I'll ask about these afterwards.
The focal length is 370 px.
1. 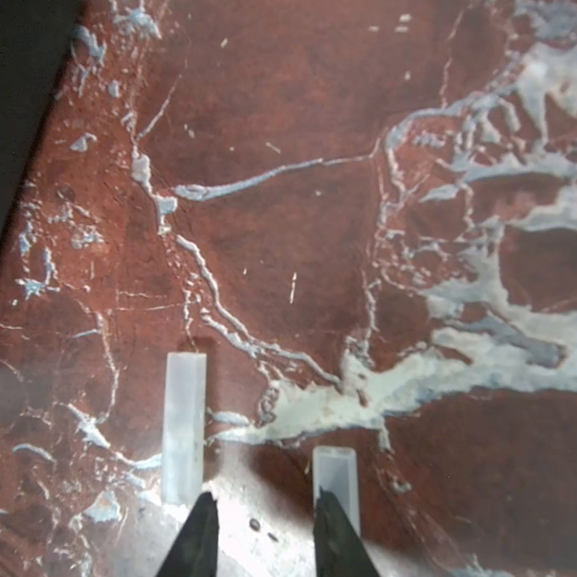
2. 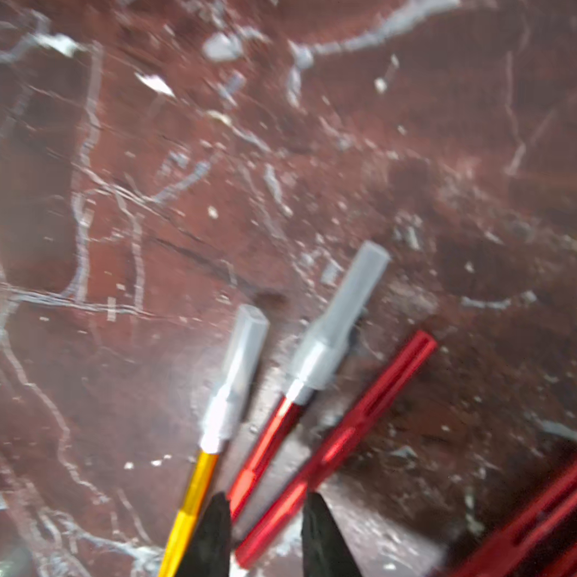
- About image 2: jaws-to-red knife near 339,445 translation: 2.1 centimetres right, 0.5 centimetres up and 1.6 centimetres forward.
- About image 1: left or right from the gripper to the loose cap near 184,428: Left.
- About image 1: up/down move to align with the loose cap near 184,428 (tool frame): 0.9 centimetres up.
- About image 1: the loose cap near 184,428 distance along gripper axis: 1.8 centimetres.
